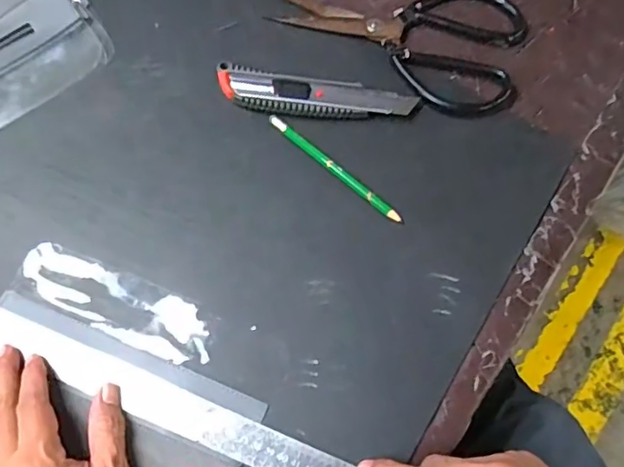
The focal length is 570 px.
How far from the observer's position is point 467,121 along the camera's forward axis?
18.84 inches

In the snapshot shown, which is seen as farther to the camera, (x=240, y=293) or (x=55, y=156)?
(x=55, y=156)

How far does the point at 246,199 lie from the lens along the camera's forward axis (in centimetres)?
45.9

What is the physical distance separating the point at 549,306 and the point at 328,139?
938mm

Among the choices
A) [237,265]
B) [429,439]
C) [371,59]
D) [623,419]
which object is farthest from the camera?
[623,419]

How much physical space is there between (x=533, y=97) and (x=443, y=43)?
3.63 inches

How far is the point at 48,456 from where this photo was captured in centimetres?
34.1

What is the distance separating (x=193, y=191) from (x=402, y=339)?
0.204 meters

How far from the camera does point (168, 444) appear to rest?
387 millimetres

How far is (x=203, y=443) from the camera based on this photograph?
1.268ft

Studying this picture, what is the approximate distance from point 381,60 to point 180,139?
0.185m

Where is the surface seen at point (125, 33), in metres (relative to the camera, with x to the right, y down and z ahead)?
(-0.165, -0.177, 0.512)

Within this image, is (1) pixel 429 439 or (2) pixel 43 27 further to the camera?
(2) pixel 43 27

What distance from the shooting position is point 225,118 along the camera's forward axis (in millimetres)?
481

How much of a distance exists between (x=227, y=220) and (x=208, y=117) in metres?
0.094

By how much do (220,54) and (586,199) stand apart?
0.330 metres

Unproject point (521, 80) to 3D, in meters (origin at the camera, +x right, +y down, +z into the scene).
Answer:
(0.183, -0.134, 0.499)

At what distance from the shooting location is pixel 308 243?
44.2cm

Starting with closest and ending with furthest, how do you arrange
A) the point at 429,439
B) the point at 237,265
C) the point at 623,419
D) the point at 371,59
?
the point at 429,439
the point at 237,265
the point at 371,59
the point at 623,419

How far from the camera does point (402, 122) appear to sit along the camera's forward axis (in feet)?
1.555

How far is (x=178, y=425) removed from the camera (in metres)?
0.392

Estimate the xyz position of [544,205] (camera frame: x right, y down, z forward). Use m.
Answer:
(0.188, -0.022, 0.456)

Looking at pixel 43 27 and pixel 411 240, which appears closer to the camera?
pixel 411 240
